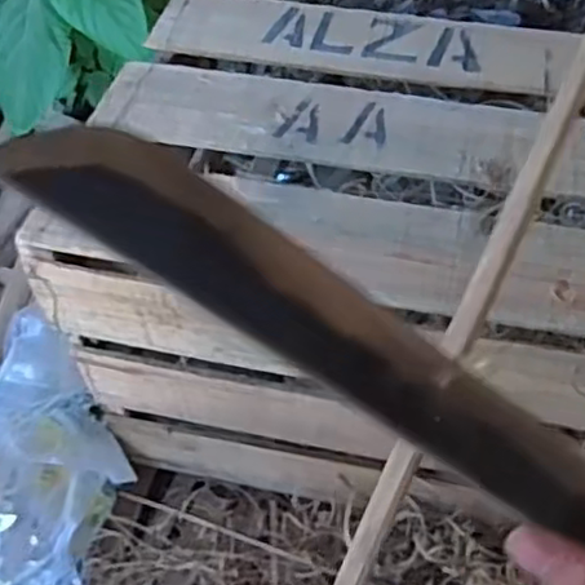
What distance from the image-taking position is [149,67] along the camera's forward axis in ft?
2.35

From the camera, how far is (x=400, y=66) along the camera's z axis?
70.2 centimetres

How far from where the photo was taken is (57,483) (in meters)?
0.78

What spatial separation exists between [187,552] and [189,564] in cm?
1.2

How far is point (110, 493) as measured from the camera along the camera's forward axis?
0.79 m

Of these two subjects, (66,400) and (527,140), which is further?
(66,400)

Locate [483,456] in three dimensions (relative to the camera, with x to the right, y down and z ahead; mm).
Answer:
(64, 54, 273)

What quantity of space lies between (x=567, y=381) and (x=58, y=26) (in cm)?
77.1

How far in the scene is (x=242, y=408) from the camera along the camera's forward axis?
2.365 feet

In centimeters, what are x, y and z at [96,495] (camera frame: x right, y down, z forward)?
(-18.1, 18.4, 77.8)

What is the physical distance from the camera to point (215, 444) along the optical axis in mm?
843

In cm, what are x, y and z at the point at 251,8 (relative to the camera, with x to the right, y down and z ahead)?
(-4.0, -27.8, 75.9)

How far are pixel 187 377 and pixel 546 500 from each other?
0.46 m

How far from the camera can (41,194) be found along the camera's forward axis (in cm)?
24.9

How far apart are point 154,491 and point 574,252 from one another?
0.53 m

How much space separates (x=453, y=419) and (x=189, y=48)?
0.56 meters

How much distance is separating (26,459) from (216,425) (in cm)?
18.1

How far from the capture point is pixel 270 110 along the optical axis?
26.29 inches

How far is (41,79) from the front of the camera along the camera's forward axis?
1.03m
